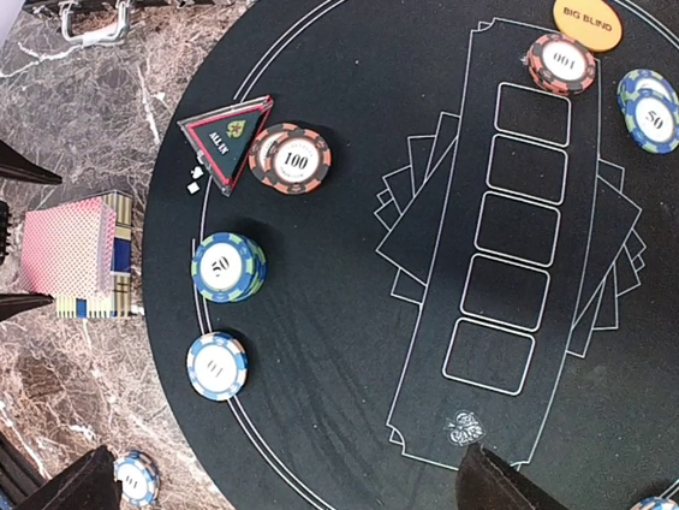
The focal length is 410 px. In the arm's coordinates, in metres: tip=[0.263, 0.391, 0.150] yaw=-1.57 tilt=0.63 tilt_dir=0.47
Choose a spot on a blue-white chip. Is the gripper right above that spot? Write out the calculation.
Blue-white chip: at (216, 360)
Spot straight below the gripper: (366, 388)
Offset right in the image ≈ -0.087 m
Offset up in the image ≈ 0.014 m
Image right, in the arm's axes = (cos(yaw), sin(yaw)) = (cos(-1.57), sin(-1.57)) = (0.001, -1.000)
Image up, in the arm's axes = (-sin(yaw), cos(yaw)) = (1.000, 0.001)
Move = offset right × image right + offset up × image up = -0.087 × (0.001, -1.000) + 0.014 × (1.000, 0.001) = (0.014, 0.087) m
Target = tip + move = (0.263, 0.391) + (0.014, 0.087) = (0.277, 0.478) m
Length of the move = √(0.014² + 0.087²) = 0.088 m
Lined up (within 0.02 m)? 0.088 ≥ 0.02, so no
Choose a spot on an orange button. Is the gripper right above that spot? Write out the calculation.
Orange button: at (584, 17)
Spot straight below the gripper: (366, 388)
Offset right in the image ≈ 0.162 m
Offset up in the image ≈ 0.224 m
Image right, in the arm's axes = (cos(yaw), sin(yaw)) = (cos(-1.57), sin(-1.57)) = (0.001, -1.000)
Image up, in the arm's axes = (-sin(yaw), cos(yaw)) = (1.000, 0.001)
Move = offset right × image right + offset up × image up = 0.162 × (0.001, -1.000) + 0.224 × (1.000, 0.001) = (0.224, -0.162) m
Target = tip + move = (0.263, 0.391) + (0.224, -0.162) = (0.487, 0.229) m
Length of the move = √(0.224² + (-0.162)²) = 0.276 m
Lined up (within 0.02 m)? 0.276 ≥ 0.02, so no
